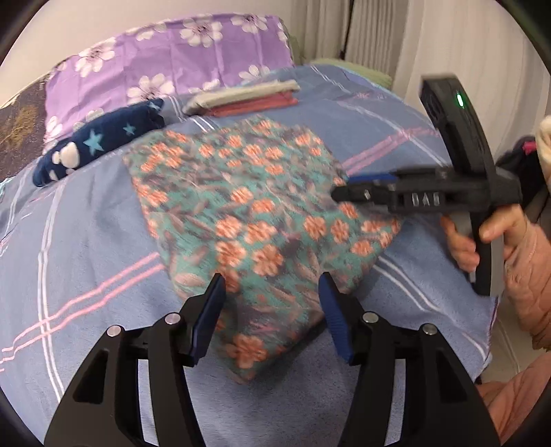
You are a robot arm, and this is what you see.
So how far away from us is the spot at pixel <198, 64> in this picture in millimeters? 797
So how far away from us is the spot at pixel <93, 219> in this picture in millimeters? 180
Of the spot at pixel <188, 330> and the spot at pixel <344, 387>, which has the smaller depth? spot at pixel <188, 330>
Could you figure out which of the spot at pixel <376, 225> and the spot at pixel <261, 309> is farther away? spot at pixel <376, 225>
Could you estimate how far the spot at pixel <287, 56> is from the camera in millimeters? 1009
